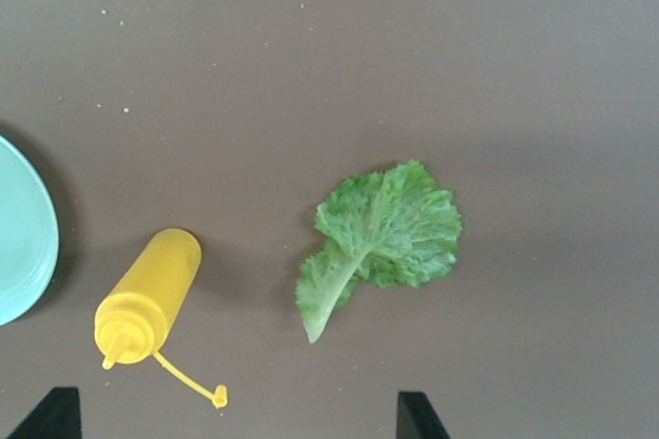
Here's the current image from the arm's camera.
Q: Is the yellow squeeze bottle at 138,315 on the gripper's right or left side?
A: Left.
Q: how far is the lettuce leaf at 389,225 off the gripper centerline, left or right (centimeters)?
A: 10.5 centimeters right.
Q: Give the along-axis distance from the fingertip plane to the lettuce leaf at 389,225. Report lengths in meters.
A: About 0.287 meters.
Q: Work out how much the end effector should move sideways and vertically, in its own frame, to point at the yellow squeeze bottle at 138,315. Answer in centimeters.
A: 7.4 centimeters left, then 2.6 centimeters down.
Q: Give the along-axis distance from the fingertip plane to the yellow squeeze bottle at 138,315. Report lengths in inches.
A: About 6.5 inches.
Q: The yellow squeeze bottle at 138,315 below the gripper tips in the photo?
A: No.
